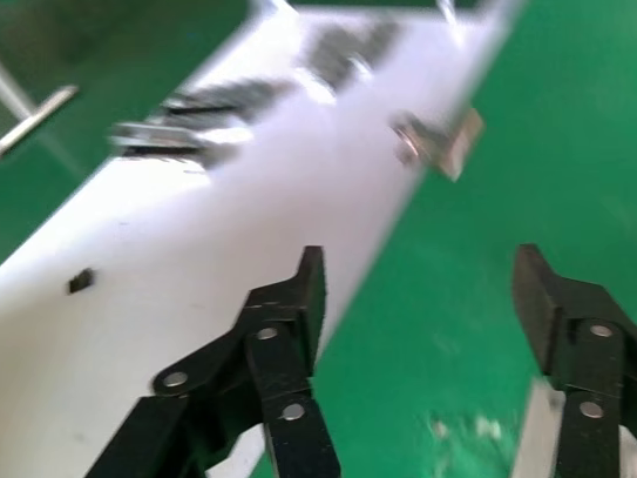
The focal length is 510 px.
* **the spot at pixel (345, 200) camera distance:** 44.3 cm
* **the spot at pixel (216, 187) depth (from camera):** 48.6 cm
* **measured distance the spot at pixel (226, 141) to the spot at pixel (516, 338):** 44.9 cm
